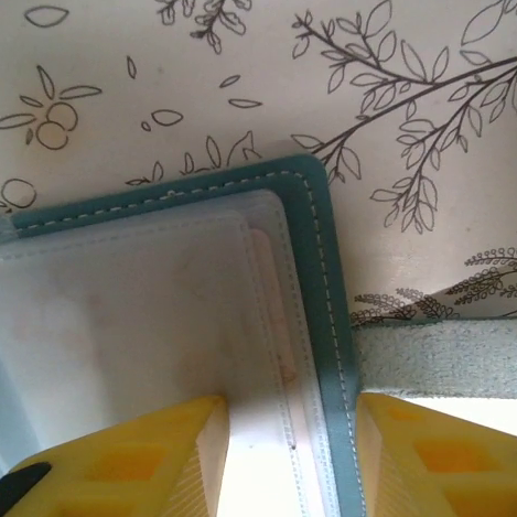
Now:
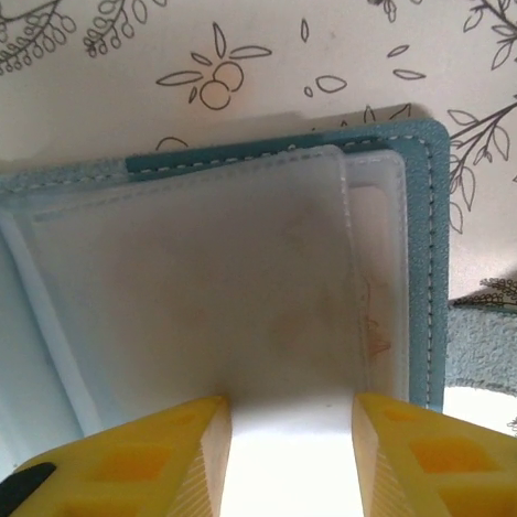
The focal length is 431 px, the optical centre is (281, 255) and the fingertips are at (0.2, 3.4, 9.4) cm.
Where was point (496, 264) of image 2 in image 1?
[367, 280]
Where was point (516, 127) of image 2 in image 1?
[363, 147]
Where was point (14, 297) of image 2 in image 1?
out of view
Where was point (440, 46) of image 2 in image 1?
[272, 74]
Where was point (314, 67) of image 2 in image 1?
[147, 102]
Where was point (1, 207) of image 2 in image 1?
out of view
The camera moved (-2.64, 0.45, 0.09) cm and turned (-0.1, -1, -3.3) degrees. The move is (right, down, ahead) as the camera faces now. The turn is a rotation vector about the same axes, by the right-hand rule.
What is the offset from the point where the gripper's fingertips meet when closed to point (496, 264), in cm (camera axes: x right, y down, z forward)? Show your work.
Same point in image 1: (367, 280)
Lens distortion: small
Corrected for the turn = (367, 280) rotated by (0.1, 1, 3.3) degrees = (373, 284)
Parallax in x = 373 - 496 = -123 px
Pixels from centre = 373 - 281 = 92 px
Depth = (focal length * move right - pixels from centre * move ahead) / parallax = (431 * (-2.64) - 92 * 0.09) / (-123) = (-1137.84 - 8.28) / (-123) = -1146.12 / (-123) = 9.3 cm
Right of the camera = (x - centre x) * depth / focal length = (496 - 281) * 9.3 / 431 = 4.6 cm
Down from the camera = (y - centre y) * depth / focal length = (264 - 255) * 9.3 / 431 = 0.2 cm
Offset = (right, down, depth) - fingertips = (4.6, 0.2, 9.3) - (0.2, 3.4, 9.4) = (4.4, -3.2, -0.1) cm
Between the fingers? no
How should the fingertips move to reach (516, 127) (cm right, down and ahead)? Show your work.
Same point in image 1: (363, 147)
Lens distortion: small
Corrected for the turn = (363, 147) rotated by (0.1, 1, 3.3) degrees = (377, 151)
Parallax in x = 377 - 516 = -139 px
Pixels from centre = 377 - 281 = 96 px
Depth = (focal length * move right - pixels from centre * move ahead) / parallax = (431 * (-2.64) - 96 * 0.09) / (-139) = (-1137.84 - 8.64) / (-139) = -1146.48 / (-139) = 8.2 cm
Right of the camera = (x - centre x) * depth / focal length = (516 - 281) * 8.2 / 431 = 4.5 cm
Down from the camera = (y - centre y) * depth / focal length = (127 - 255) * 8.2 / 431 = -2.4 cm
Offset = (right, down, depth) - fingertips = (4.5, -2.4, 8.2) - (0.2, 3.4, 9.4) = (4.3, -5.8, -1.2) cm
Between the fingers? no
